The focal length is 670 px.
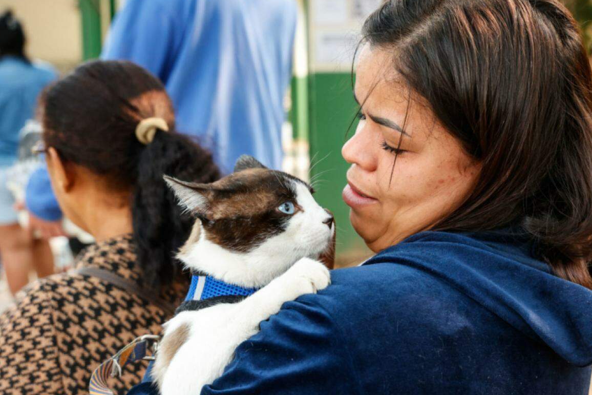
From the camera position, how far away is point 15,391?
1.84m

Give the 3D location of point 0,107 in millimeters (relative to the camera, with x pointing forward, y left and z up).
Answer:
(5316, 2343, 715)

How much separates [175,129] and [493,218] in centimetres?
134

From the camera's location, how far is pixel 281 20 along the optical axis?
135 inches

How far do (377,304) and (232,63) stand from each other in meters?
2.17

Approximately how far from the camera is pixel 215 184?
1709 mm

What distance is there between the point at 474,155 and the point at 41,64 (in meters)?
5.22

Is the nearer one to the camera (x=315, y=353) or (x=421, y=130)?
(x=315, y=353)

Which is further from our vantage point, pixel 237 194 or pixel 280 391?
pixel 237 194

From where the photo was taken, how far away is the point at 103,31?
22.5ft

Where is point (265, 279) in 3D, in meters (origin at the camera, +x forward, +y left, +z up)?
(1.71, 0.08, -0.21)

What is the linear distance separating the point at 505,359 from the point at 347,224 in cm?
454

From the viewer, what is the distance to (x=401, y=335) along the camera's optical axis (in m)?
1.18

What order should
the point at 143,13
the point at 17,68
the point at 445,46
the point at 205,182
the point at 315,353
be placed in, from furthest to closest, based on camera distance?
1. the point at 17,68
2. the point at 143,13
3. the point at 205,182
4. the point at 445,46
5. the point at 315,353

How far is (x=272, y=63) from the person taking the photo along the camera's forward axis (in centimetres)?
343

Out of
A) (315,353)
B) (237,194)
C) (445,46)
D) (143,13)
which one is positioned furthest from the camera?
(143,13)

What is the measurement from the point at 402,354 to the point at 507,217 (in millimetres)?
432

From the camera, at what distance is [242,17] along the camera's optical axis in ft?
10.3

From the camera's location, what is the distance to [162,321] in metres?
2.08

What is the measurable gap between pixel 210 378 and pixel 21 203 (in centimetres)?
294

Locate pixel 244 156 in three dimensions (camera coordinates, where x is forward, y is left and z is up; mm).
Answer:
(2054, 160, 126)

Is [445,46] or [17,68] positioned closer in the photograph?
[445,46]

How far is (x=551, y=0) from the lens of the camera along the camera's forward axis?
4.82 feet
